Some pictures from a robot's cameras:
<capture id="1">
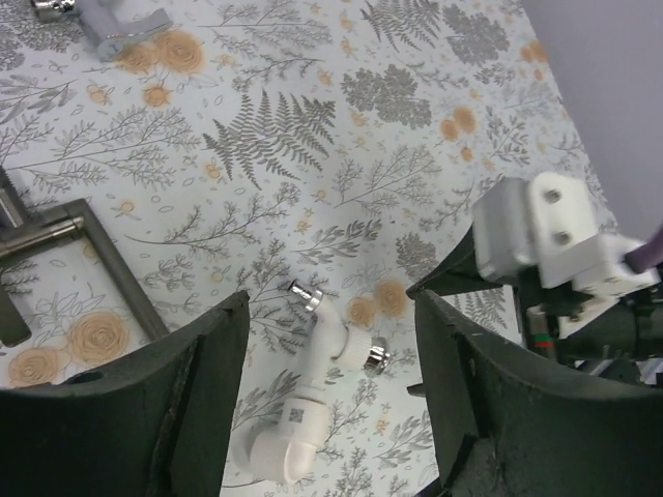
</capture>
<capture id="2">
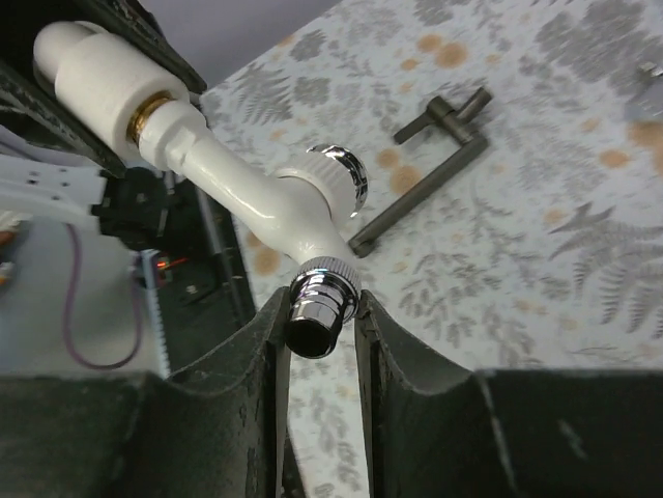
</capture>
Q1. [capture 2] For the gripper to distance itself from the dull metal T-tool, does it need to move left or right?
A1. left

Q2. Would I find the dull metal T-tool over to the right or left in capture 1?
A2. left

